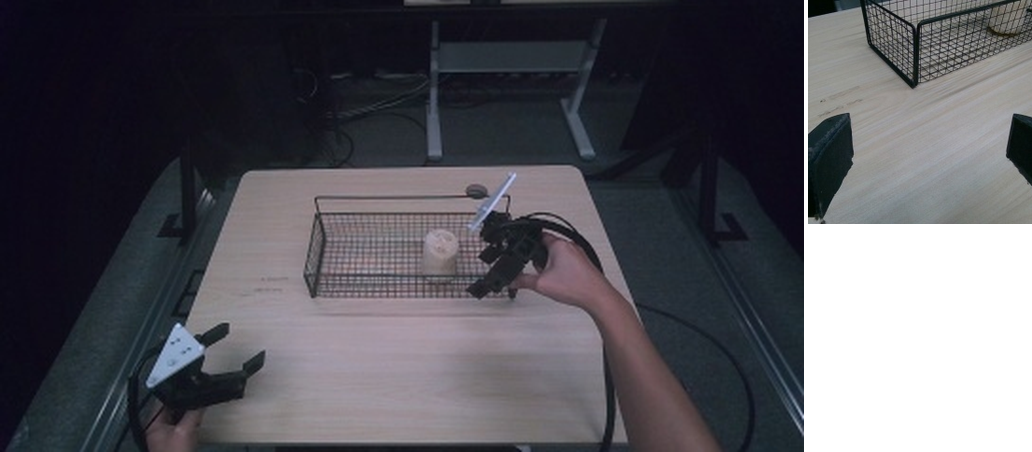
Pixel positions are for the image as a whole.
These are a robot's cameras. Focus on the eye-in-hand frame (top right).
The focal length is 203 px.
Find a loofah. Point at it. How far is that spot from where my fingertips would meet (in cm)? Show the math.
Where the fingertips would meet: at (931, 123), depth ~ 11.2 cm
Loofah: at (1008, 17), depth ~ 34.5 cm
Ahead = object depth - fingertip depth = 34.5 - 11.2 = 23.3 cm
Right of the fingertips ~ 15.5 cm
Down from the fingertips ~ -16.9 cm
Distance = sqrt(ahead**2 + right**2 + down**2) = sqrt(23.3**2 + 15.5**2 + (-16.9)**2) = 32.7 cm
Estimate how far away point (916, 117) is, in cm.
22.8
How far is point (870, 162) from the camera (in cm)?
18.9
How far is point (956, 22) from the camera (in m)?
0.42
